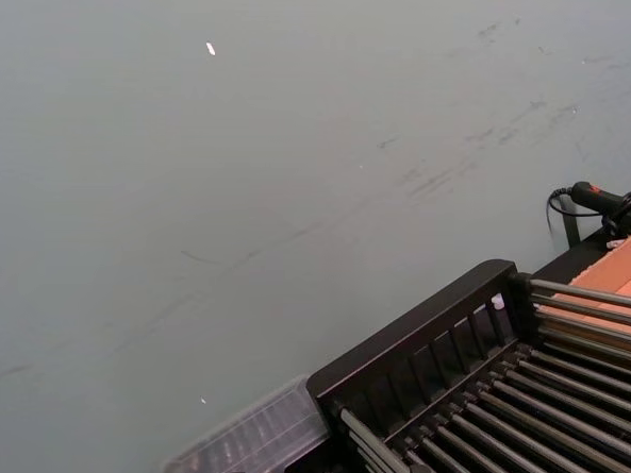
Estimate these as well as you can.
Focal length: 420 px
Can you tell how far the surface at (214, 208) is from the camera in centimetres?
41.7
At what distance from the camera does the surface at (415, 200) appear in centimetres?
49.9
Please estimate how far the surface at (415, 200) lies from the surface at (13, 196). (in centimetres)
40.2
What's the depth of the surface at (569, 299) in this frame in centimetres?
36.8
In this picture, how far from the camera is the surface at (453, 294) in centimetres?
41.0
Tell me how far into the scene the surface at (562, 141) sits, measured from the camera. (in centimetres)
56.9
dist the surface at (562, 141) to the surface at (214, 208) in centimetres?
47.4
